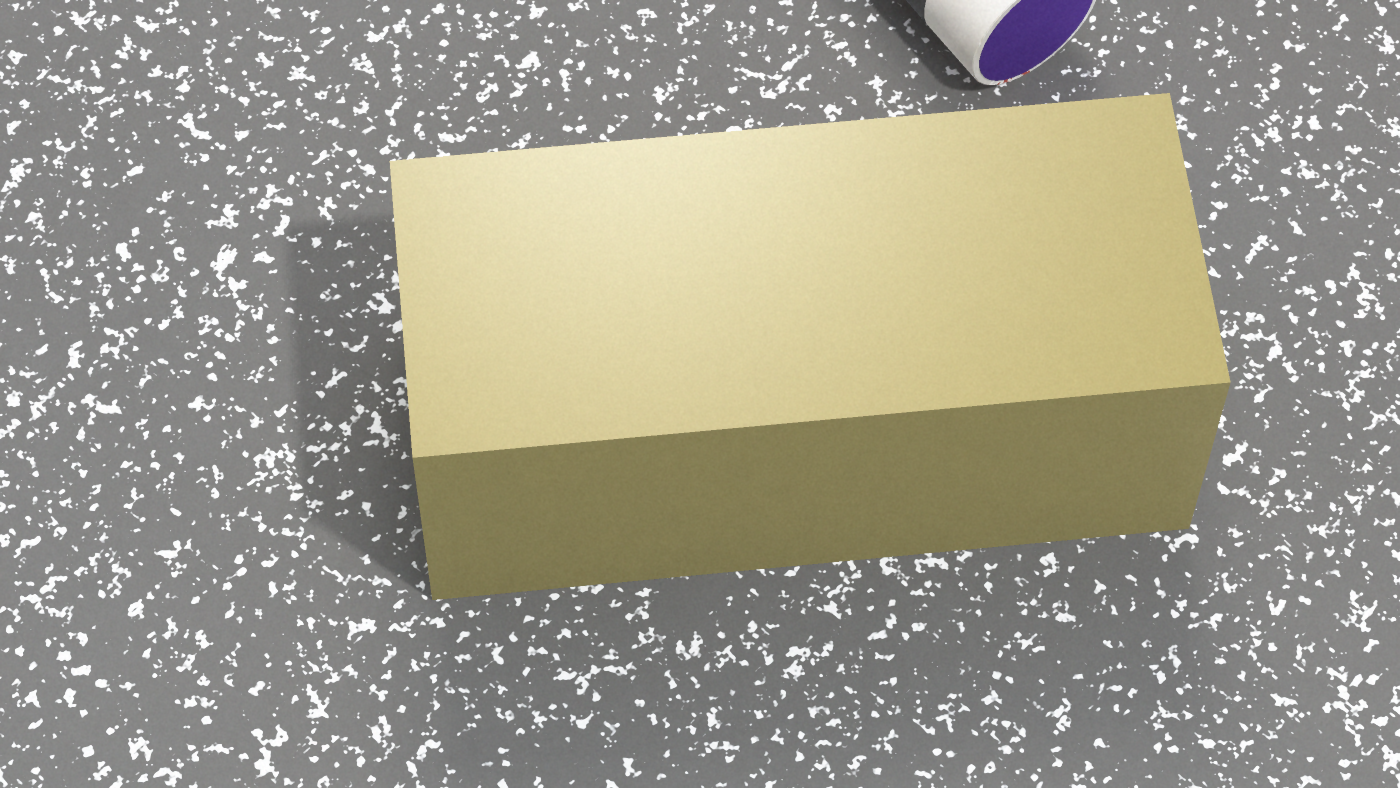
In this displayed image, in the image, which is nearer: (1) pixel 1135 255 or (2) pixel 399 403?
(1) pixel 1135 255

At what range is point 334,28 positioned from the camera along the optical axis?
1.900 feet

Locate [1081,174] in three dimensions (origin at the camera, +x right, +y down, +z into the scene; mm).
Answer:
(56, -32, 511)

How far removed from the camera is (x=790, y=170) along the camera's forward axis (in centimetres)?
51.1

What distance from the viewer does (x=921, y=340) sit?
49.7cm

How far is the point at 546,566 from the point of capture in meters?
0.52

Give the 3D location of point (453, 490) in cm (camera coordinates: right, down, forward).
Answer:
(-3.5, 1.4, 49.7)

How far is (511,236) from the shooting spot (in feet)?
1.66

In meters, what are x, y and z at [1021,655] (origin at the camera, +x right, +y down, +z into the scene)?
(0.048, 0.039, 0.523)

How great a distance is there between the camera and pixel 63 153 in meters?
0.57

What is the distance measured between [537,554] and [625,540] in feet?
0.04

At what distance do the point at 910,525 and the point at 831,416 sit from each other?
0.125 feet

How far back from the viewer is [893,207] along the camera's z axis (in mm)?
508

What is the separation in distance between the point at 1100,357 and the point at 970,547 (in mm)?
48

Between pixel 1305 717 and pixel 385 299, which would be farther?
pixel 385 299

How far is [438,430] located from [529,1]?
11.7cm

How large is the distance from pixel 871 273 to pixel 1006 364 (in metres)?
0.02

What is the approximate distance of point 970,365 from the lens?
1.625 feet

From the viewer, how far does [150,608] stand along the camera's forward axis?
1.727 ft

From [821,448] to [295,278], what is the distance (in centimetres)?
10.3

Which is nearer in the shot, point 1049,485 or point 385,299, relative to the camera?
point 1049,485
